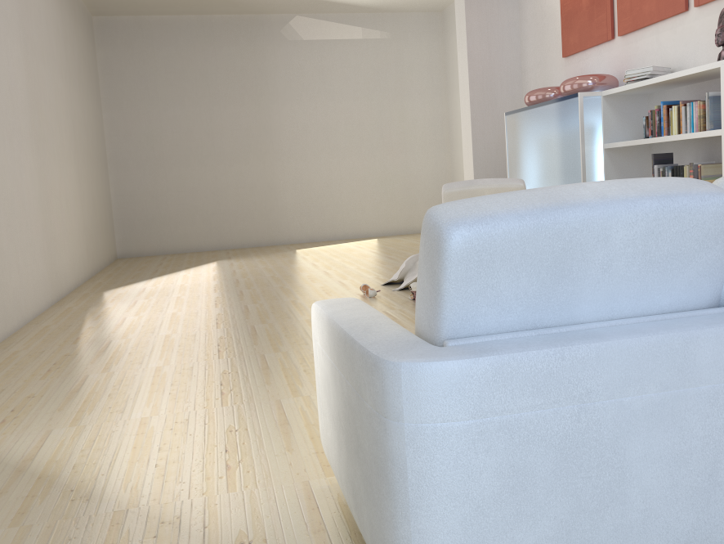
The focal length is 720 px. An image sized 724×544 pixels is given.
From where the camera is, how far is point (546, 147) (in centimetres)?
704

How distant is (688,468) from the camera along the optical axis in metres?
1.38

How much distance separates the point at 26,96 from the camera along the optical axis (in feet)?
20.3

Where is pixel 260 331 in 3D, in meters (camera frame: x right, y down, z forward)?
(-0.64, 0.38, 4.60)

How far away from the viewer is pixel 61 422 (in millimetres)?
3002

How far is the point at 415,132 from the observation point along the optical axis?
11849mm

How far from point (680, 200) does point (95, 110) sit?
9.94m

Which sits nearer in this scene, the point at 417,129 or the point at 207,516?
the point at 207,516

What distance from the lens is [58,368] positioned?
13.1ft

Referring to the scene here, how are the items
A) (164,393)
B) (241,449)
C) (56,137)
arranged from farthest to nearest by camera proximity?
1. (56,137)
2. (164,393)
3. (241,449)

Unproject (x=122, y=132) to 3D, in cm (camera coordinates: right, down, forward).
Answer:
(-358, -210, 1093)

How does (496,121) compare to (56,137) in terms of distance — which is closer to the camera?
(56,137)

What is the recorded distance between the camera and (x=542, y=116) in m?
7.07

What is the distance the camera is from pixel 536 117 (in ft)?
23.6

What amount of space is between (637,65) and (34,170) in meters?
5.44

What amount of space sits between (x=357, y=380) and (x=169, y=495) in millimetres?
1011

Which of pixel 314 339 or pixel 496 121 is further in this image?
pixel 496 121

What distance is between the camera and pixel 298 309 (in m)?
5.33

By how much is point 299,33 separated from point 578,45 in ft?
17.0

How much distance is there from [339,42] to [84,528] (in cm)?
1038

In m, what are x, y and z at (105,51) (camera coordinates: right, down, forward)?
(-3.80, -3.25, 10.75)

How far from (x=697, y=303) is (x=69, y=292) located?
681 centimetres

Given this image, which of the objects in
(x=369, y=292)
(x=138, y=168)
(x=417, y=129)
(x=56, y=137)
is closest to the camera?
(x=369, y=292)
